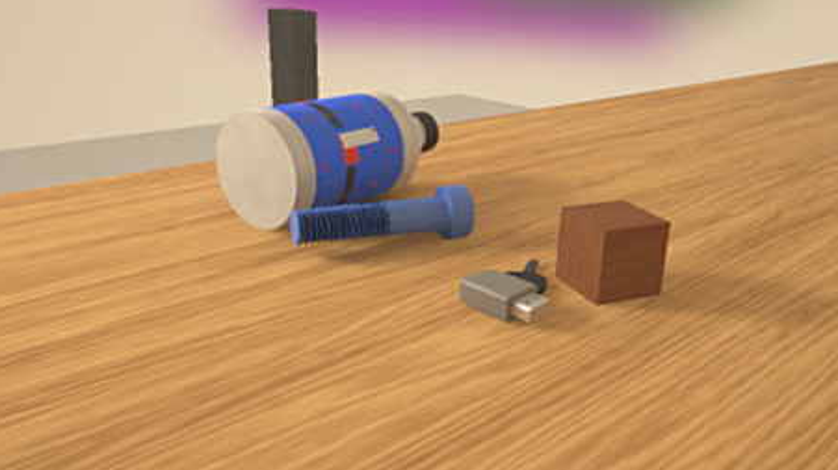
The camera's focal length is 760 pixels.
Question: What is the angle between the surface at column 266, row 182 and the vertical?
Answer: 0 deg.

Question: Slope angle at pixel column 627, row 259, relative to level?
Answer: 90 deg.

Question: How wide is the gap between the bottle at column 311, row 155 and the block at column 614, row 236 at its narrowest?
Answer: 137 mm.

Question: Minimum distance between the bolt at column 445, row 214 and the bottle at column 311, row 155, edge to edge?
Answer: 13 mm.

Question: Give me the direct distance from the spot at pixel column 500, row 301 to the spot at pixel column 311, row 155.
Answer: 153 mm.

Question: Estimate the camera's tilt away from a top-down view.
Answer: 70 deg.

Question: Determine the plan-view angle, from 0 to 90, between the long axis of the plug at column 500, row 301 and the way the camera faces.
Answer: 44 deg.

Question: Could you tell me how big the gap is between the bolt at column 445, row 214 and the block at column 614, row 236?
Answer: 61 mm.

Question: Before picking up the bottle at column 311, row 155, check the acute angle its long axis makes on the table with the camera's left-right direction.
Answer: 51 deg.

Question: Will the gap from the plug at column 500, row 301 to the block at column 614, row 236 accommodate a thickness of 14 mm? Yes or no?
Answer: Yes.

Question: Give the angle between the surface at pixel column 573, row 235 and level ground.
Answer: 90 deg.

